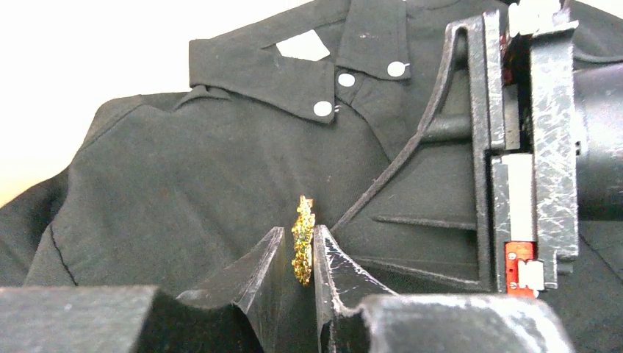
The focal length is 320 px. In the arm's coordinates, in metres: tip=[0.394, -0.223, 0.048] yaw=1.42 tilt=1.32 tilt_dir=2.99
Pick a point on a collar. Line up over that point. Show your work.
Collar: pixel (289, 82)
Where the gripper would land: (299, 239)
Gap right in the picture ~ -0.011 m
Gap up in the picture ~ 0.112 m
Picture right, in the arm's axes = (cos(yaw), sin(yaw)) = (cos(1.42), sin(1.42)) = (0.150, 0.989)
Picture up, in the arm's axes = (-sin(yaw), cos(yaw)) = (-0.989, 0.150)
Move = gap right * picture right + gap up * picture up = -0.011 * (0.150, 0.989) + 0.112 * (-0.989, 0.150) = (-0.112, 0.006) m
Goal = tip + move = (0.394, -0.223) + (-0.112, 0.006) = (0.282, -0.217) m
Distance to move = sqrt((-0.112)**2 + 0.006**2) = 0.112 m
Already lined up (within 0.02 m)? 0.112 >= 0.02, so no
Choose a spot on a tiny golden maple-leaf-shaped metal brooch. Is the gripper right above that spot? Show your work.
Tiny golden maple-leaf-shaped metal brooch: pixel (305, 220)
Where the gripper would land: (299, 239)
Gap right in the picture ~ 0.003 m
Gap up in the picture ~ 0.009 m
Picture right, in the arm's axes = (cos(yaw), sin(yaw)) = (cos(1.42), sin(1.42)) = (0.150, 0.989)
Picture up, in the arm's axes = (-sin(yaw), cos(yaw)) = (-0.989, 0.150)
Move = gap right * picture right + gap up * picture up = 0.003 * (0.150, 0.989) + 0.009 * (-0.989, 0.150) = (-0.008, 0.004) m
Goal = tip + move = (0.394, -0.223) + (-0.008, 0.004) = (0.386, -0.219) m
Distance to move = sqrt((-0.008)**2 + 0.004**2) = 0.009 m
Lined up (within 0.02 m)? 0.009 < 0.02, so yes
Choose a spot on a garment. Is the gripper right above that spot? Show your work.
Garment: pixel (197, 162)
Where the gripper would land: (299, 239)
Gap right in the picture ~ -0.059 m
Gap up in the picture ~ 0.045 m
Picture right, in the arm's axes = (cos(yaw), sin(yaw)) = (cos(1.42), sin(1.42)) = (0.150, 0.989)
Picture up, in the arm's axes = (-sin(yaw), cos(yaw)) = (-0.989, 0.150)
Move = gap right * picture right + gap up * picture up = -0.059 * (0.150, 0.989) + 0.045 * (-0.989, 0.150) = (-0.053, -0.052) m
Goal = tip + move = (0.394, -0.223) + (-0.053, -0.052) = (0.341, -0.275) m
Distance to move = sqrt((-0.053)**2 + (-0.052)**2) = 0.074 m
Lined up (within 0.02 m)? 0.074 >= 0.02, so no
